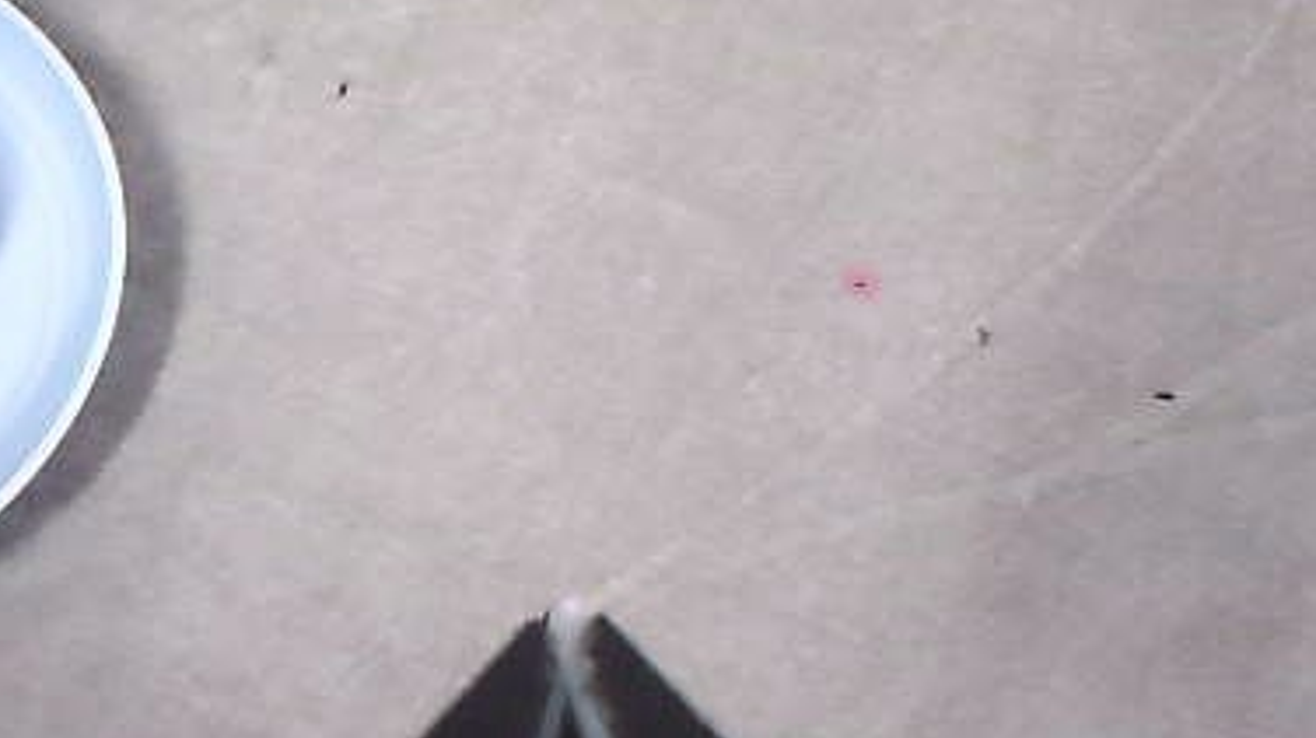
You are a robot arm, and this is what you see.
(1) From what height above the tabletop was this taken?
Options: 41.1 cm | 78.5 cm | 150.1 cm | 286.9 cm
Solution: 41.1 cm
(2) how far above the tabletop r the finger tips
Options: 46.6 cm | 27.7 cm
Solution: 27.7 cm
